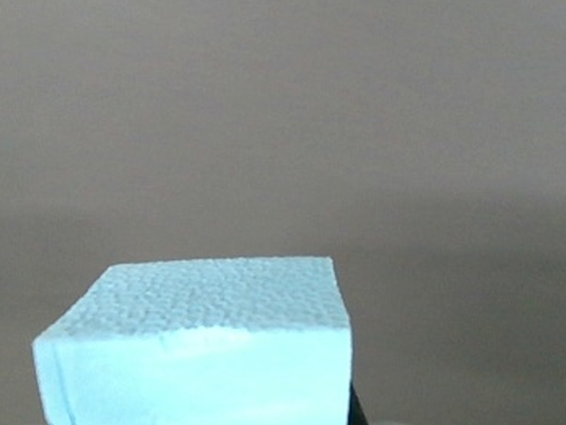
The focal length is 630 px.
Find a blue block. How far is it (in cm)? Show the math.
Location: (195, 376)
Edges: (45, 414), (346, 409)
Size in pixels = sqrt((346 - 45)^2 + (414 - 409)^2) = 301 px
Actual size: about 5.8 cm
Distance = focal length * actual size / size in pixels = 630 * 5.8 / 301 = 12.1 cm
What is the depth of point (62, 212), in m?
0.392
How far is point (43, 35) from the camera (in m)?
0.369
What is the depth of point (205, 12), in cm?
35.9
